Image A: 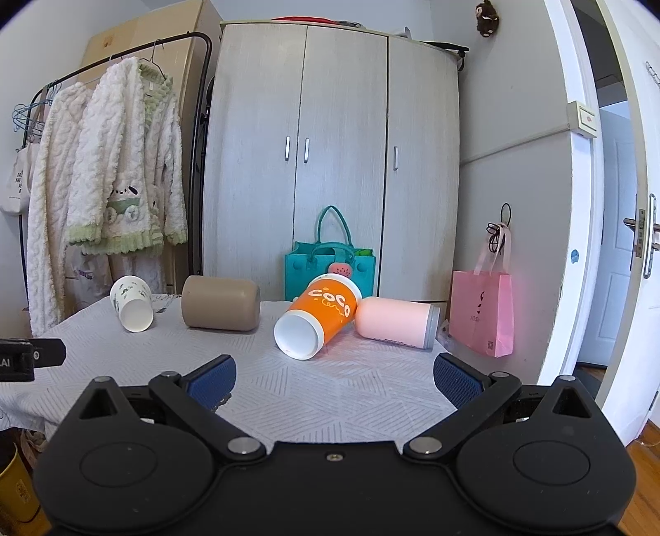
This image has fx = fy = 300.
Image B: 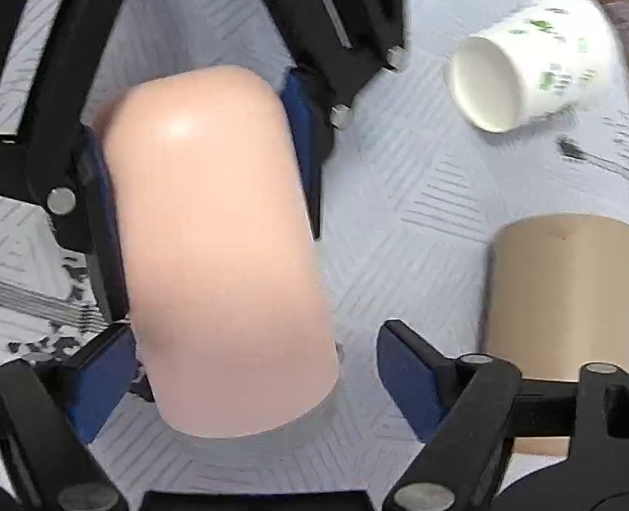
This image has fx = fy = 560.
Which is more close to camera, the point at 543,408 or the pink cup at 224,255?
the point at 543,408
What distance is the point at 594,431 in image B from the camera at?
2.9 in
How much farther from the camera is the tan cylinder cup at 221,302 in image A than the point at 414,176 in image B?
4.6 in
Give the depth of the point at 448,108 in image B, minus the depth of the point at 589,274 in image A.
-13.1 in
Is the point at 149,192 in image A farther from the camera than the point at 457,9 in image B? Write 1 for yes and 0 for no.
1
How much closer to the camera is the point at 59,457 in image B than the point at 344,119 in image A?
37.9 in
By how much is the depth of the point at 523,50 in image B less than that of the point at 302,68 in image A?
27.3 in
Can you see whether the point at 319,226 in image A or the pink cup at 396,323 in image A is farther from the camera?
the point at 319,226 in image A
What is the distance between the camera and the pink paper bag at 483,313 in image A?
35.4 in
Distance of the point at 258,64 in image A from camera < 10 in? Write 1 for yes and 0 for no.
0
